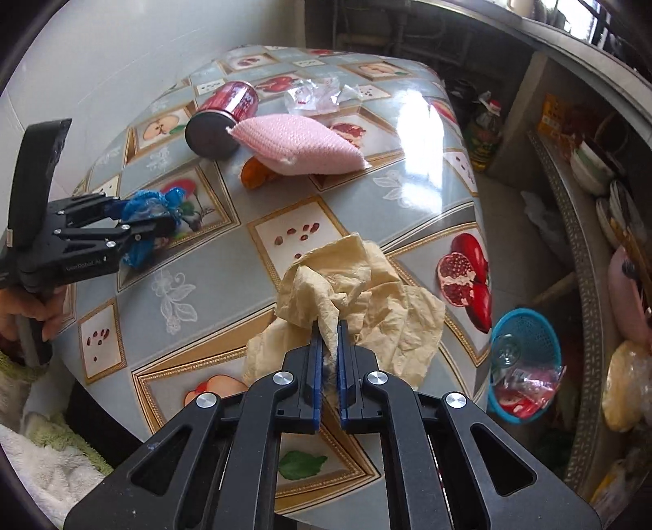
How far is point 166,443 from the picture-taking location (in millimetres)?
45

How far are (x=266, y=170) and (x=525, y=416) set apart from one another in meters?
0.60

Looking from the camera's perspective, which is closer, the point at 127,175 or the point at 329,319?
the point at 329,319

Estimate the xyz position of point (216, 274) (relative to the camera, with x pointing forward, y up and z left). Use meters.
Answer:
(0.175, -0.005, 0.088)

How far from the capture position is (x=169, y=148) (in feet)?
0.83

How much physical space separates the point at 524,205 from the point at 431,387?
44.52 inches

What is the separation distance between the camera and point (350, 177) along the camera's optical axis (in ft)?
0.73

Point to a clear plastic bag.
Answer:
(315, 95)

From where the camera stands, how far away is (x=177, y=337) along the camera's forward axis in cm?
15.1

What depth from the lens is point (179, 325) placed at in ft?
0.51

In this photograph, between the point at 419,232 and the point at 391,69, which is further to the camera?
the point at 391,69

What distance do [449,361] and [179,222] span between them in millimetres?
234

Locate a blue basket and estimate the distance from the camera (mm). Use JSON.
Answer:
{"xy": [525, 325], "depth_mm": 456}

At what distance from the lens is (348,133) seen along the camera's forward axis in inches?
10.15

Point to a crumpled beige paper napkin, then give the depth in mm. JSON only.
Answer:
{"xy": [355, 301], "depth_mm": 118}

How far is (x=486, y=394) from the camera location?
5.54 inches

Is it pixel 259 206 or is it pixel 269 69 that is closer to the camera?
pixel 259 206

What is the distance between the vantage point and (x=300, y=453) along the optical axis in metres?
0.12

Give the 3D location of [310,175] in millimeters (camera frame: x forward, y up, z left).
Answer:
(224, 87, 22)

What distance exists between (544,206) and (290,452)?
4.028 feet
